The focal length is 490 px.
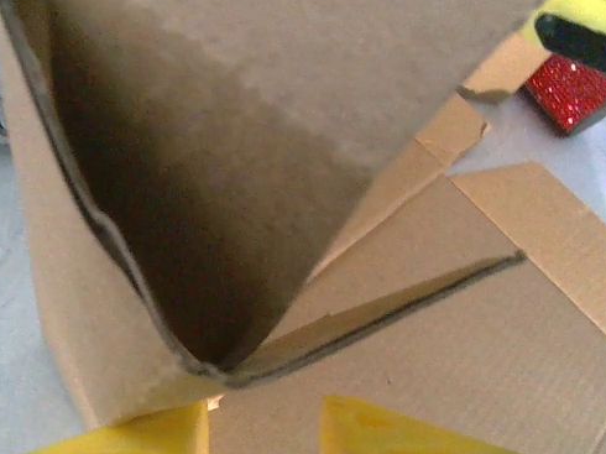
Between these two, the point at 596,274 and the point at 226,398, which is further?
the point at 596,274

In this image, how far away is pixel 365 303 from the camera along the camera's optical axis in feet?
0.659

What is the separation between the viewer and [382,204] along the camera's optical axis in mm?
233

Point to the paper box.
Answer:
(243,125)

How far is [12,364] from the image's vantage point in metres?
0.148

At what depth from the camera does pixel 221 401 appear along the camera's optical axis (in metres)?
0.165

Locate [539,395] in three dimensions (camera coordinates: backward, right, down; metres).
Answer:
(-0.209, 0.098, 0.070)

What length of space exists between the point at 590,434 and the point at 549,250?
0.088m

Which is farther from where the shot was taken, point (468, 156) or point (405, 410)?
point (468, 156)

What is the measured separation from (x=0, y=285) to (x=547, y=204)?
262mm

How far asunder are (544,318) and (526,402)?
0.144 feet

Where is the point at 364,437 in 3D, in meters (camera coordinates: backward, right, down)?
(-0.073, 0.009, 0.032)

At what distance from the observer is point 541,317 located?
23.0 cm

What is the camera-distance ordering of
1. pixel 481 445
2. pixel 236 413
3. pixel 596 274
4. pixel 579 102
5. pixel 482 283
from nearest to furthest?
1. pixel 481 445
2. pixel 236 413
3. pixel 482 283
4. pixel 596 274
5. pixel 579 102

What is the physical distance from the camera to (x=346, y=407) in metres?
0.083

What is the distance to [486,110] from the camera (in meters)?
0.296

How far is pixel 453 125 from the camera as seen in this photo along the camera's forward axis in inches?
10.84

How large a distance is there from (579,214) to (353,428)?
0.247m
